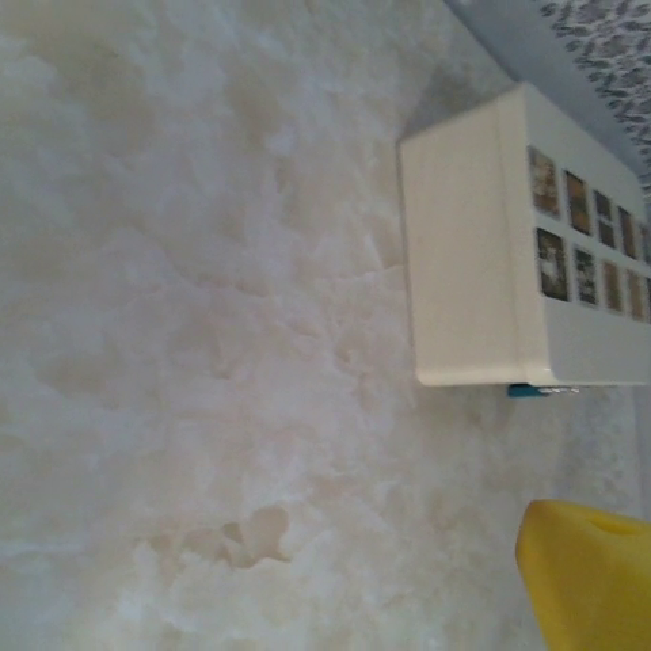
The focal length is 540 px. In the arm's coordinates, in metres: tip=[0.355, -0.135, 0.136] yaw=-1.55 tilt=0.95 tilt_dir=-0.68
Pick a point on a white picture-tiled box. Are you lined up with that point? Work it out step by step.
White picture-tiled box: at (475, 258)
Where the gripper would land if lowered vertically: (14, 485)
Error right in the picture ≈ 0.235 m
Error up in the picture ≈ 0.123 m
Picture right, in the arm's axes = (cos(yaw), sin(yaw)) = (cos(-1.55), sin(-1.55)) = (0.021, -1.000)
Picture up, in the arm's axes = (-sin(yaw), cos(yaw)) = (1.000, 0.021)
Move = error right × picture right + error up × picture up = 0.235 × (0.021, -1.000) + 0.123 × (1.000, 0.021) = (0.128, -0.232) m
Goal = tip + move = (0.355, -0.135) + (0.128, -0.232) = (0.483, -0.367) m
Distance to move = √(0.128² + (-0.232)²) = 0.265 m
Lined up (within 0.02 m)? 0.265 ≥ 0.02, so no
